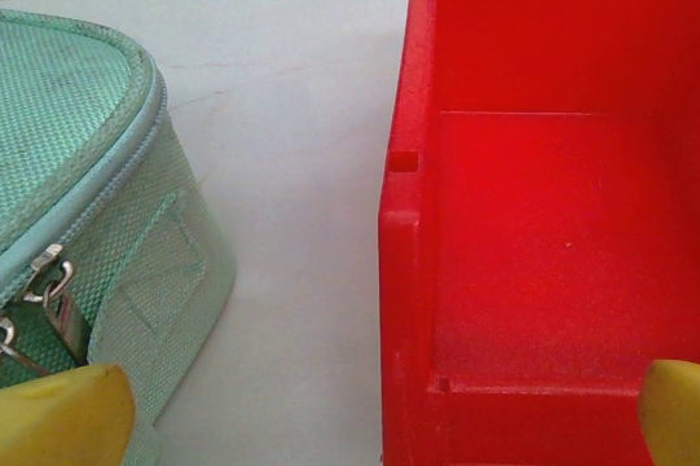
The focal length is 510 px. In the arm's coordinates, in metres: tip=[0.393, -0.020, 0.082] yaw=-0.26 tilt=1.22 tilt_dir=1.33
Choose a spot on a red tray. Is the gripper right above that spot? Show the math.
Red tray: at (400, 278)
Where the gripper would land: (390, 447)
Gap right in the picture ~ 0.004 m
Gap up in the picture ~ 0.025 m
Picture right, in the arm's axes = (cos(yaw), sin(yaw)) = (cos(-0.26), sin(-0.26)) = (0.966, -0.257)
Picture up, in the arm's axes = (-sin(yaw), cos(yaw)) = (0.257, 0.966)
Move = gap right * picture right + gap up * picture up = 0.004 * (0.966, -0.257) + 0.025 * (0.257, 0.966) = (0.010, 0.023) m
New position = tip + move = (0.393, -0.020) + (0.010, 0.023) = (0.403, 0.003) m
Distance to move = sqrt(0.010**2 + 0.023**2) = 0.025 m
Lined up (within 0.02 m)? 0.025 >= 0.02, so no
